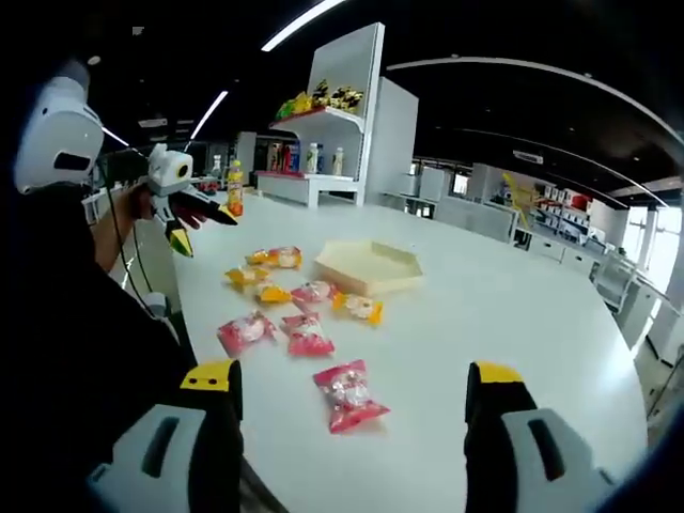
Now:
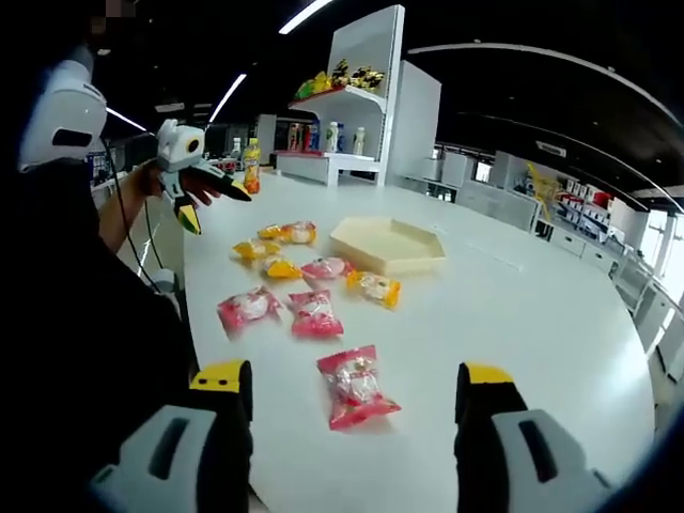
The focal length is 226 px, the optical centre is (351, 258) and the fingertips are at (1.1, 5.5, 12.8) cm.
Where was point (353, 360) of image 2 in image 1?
[345, 373]
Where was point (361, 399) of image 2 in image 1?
[355, 405]
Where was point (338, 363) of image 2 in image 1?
[332, 377]
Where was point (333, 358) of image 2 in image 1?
[327, 372]
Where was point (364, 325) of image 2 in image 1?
[352, 343]
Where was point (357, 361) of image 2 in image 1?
[348, 374]
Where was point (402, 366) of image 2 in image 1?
[388, 376]
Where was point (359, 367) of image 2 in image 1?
[350, 378]
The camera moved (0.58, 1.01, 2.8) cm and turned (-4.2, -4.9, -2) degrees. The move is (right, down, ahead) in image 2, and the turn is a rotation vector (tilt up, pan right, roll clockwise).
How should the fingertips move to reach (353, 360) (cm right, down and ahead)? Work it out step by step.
Same point in image 1: (345, 373)
Lens distortion: small
Corrected for the turn = (345, 373) rotated by (4.2, 4.9, 2) degrees = (361, 353)
Shift in x = 361 − 353 = 8 px, too small to triangulate
Estimated depth ≈ 16.8 cm
Right of the camera ≈ 0.2 cm
Down from the camera ≈ 8.2 cm
Offset = (right, down, depth) − fingertips = (0.2, 8.2, 16.8) − (1.1, 5.5, 12.8) = (-0.9, 2.7, 4.0) cm
Between the fingers? no
